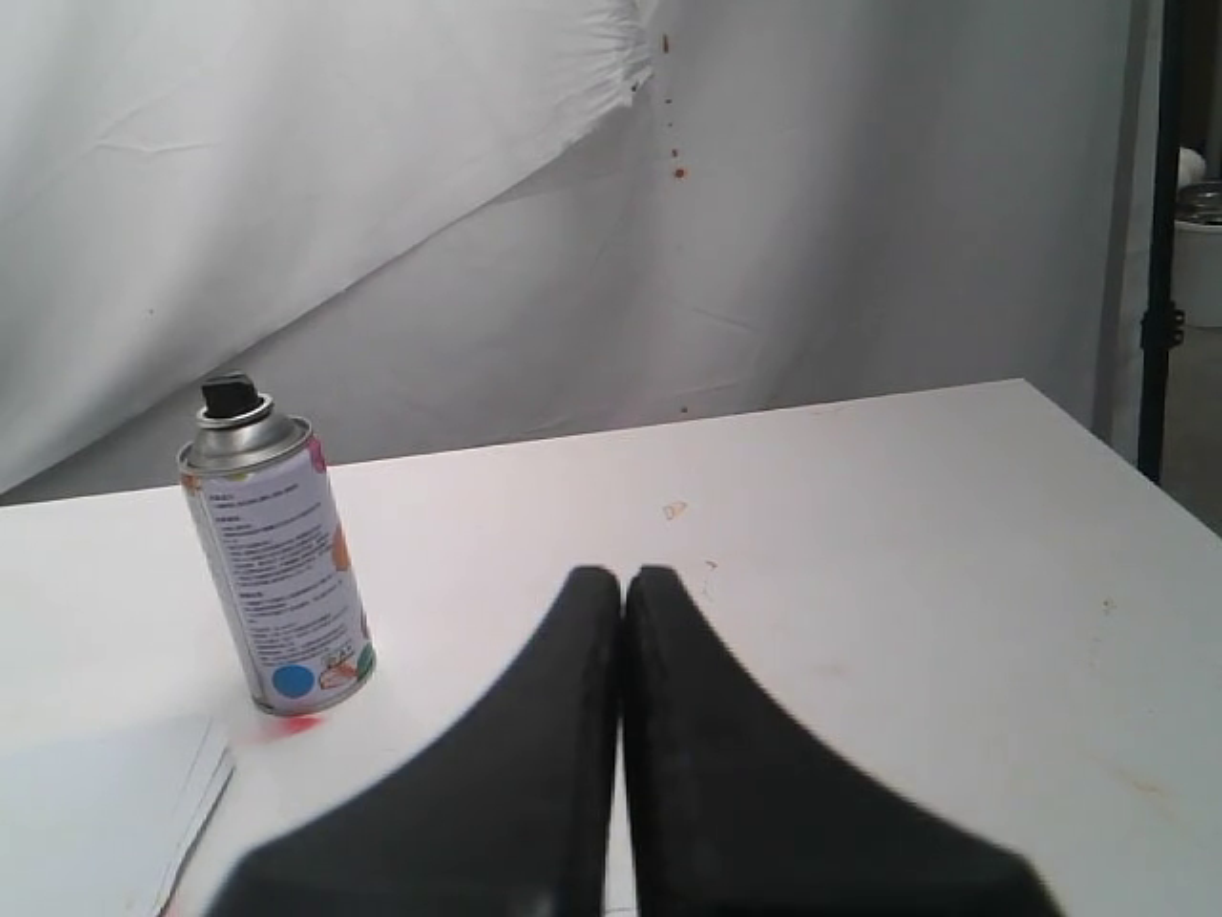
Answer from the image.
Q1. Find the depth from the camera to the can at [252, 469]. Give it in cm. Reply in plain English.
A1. I'd estimate 40.2 centimeters.

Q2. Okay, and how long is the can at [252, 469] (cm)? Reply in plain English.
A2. Roughly 16.2 centimeters at its longest.

